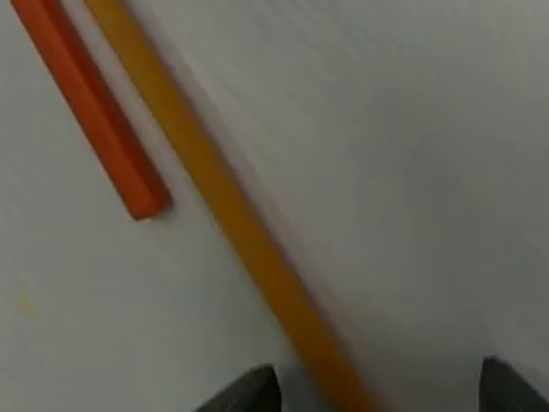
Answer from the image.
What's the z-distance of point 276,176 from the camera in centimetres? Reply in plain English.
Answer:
The depth is 15.3 cm.
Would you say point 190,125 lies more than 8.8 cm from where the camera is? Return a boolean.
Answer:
true
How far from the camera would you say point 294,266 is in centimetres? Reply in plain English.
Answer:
Roughly 15.6 cm.
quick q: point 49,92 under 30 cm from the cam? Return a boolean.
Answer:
true
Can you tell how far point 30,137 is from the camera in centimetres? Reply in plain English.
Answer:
16.6 cm.
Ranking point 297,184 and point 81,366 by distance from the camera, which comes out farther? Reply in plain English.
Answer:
Point 81,366 is more distant.
